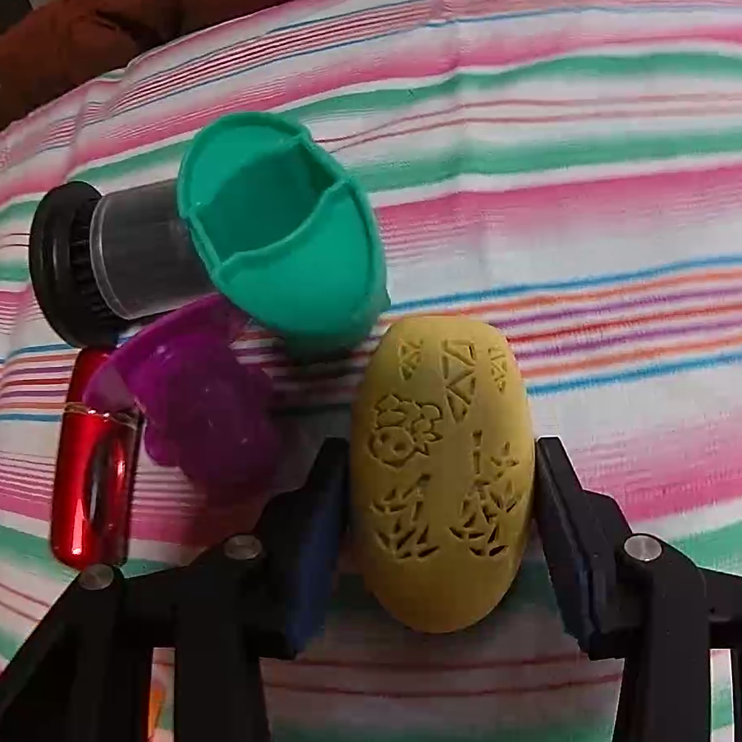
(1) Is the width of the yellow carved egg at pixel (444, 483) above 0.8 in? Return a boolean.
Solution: true
